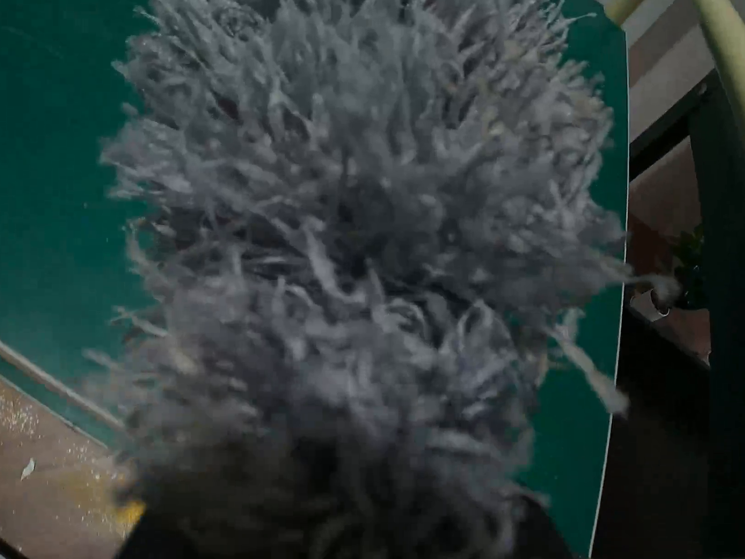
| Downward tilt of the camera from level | 55 deg |
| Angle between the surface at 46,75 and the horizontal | 0 deg |
